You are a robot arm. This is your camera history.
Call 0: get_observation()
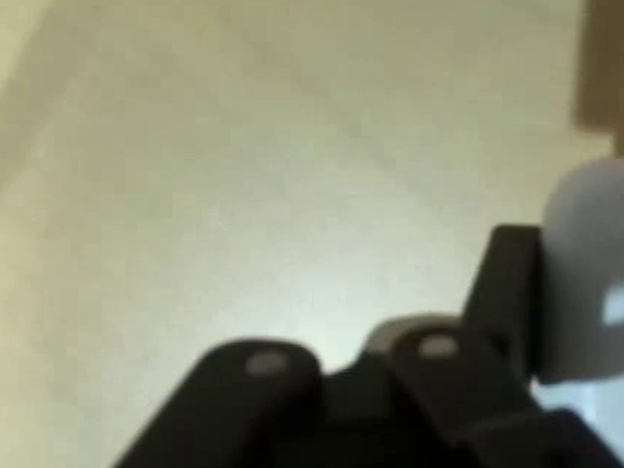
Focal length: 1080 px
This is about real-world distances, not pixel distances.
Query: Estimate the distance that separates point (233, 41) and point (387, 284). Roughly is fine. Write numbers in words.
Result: Sixty-one millimetres.
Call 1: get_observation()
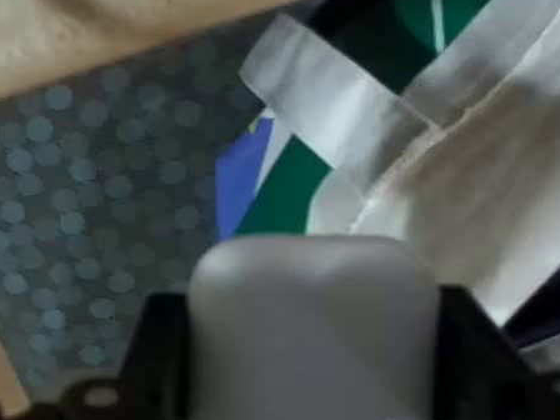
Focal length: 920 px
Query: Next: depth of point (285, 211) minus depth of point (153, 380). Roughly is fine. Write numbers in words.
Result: Two hundred thirty-seven millimetres.
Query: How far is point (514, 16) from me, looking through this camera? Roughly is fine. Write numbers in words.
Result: Two hundred eighty millimetres.
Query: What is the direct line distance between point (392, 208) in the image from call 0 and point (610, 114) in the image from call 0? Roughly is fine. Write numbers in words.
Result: Fifty millimetres.
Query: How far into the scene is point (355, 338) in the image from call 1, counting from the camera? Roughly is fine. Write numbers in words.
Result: One hundred fifty-three millimetres.
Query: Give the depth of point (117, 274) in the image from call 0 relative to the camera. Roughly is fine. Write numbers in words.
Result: Two hundred fifty-three millimetres.
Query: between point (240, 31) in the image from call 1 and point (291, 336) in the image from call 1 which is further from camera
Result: Point (240, 31) in the image from call 1.
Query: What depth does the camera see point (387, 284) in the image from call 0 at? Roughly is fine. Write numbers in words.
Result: Two hundred twenty-nine millimetres.
